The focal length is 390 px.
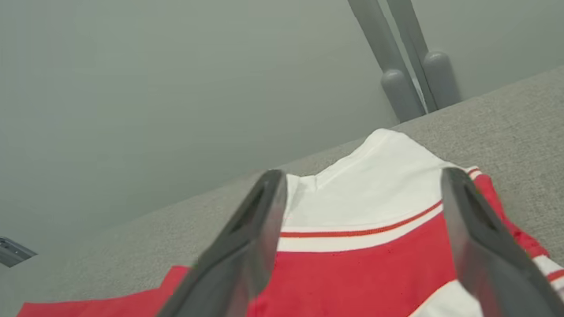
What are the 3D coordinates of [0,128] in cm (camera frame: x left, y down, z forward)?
(48.8, -5.3, 75.8)

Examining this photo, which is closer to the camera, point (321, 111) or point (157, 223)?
point (157, 223)

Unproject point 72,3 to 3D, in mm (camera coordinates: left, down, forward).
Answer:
(281, -211, 569)

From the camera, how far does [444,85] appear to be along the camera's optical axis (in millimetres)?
577

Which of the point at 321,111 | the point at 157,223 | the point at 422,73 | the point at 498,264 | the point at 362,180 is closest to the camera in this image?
the point at 498,264

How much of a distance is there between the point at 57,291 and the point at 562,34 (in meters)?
0.68

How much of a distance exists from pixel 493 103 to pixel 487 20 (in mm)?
294

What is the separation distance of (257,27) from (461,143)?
1.258 feet

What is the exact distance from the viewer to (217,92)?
25.50 inches

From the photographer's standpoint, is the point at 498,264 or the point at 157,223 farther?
the point at 157,223

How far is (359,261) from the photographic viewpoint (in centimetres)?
22.4

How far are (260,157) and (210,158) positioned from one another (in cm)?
9.4

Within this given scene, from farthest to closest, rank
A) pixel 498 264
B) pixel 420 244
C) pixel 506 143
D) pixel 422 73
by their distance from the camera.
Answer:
pixel 422 73 > pixel 506 143 > pixel 420 244 > pixel 498 264

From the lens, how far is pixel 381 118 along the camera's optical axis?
64.2 cm

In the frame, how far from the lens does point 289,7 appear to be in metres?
0.53

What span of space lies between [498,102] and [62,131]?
0.72m

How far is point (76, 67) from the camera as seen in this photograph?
646 mm

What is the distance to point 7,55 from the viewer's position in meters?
0.65

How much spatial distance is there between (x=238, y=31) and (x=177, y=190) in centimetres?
38.4

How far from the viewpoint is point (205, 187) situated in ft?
2.65

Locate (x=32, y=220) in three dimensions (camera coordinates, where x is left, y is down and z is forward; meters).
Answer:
(0.547, 0.137, 0.960)

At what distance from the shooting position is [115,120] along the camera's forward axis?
713mm

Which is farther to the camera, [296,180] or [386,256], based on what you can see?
[296,180]
